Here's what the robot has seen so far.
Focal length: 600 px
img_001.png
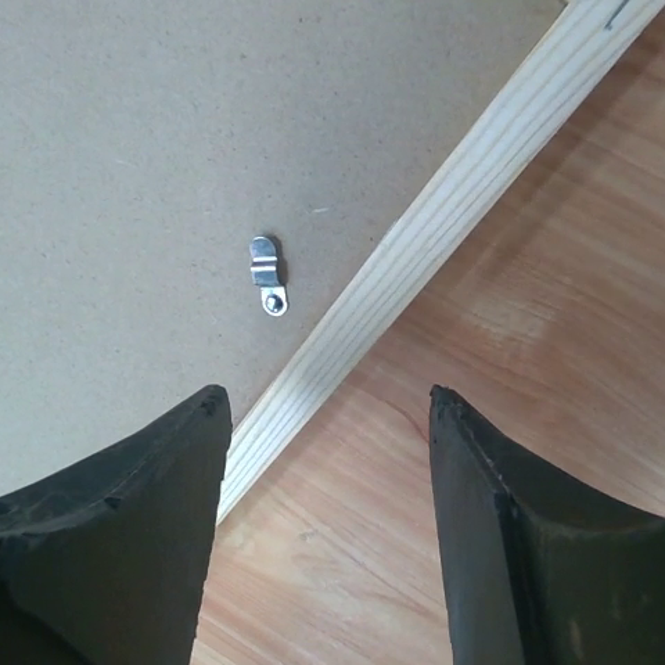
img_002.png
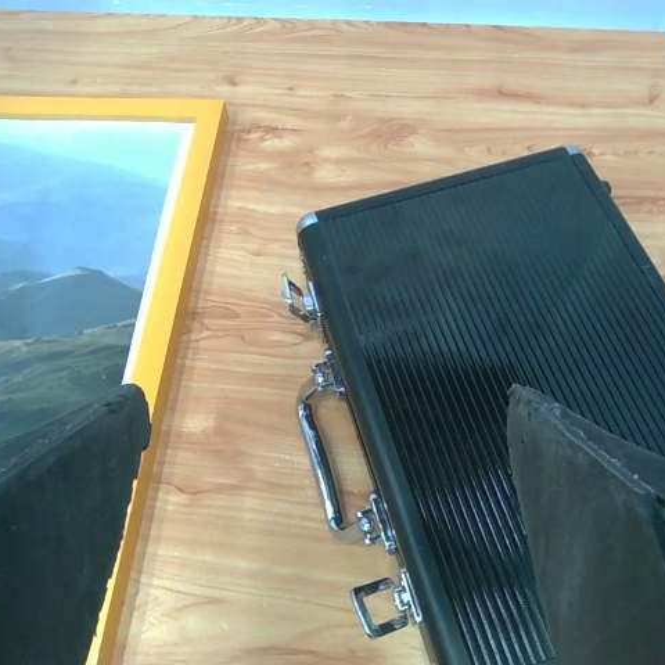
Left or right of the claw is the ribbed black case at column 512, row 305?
right
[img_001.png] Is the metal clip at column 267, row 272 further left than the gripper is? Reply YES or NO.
YES
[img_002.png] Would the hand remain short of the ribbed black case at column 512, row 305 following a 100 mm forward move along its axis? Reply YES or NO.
YES
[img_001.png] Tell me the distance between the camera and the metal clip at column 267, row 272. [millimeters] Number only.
172
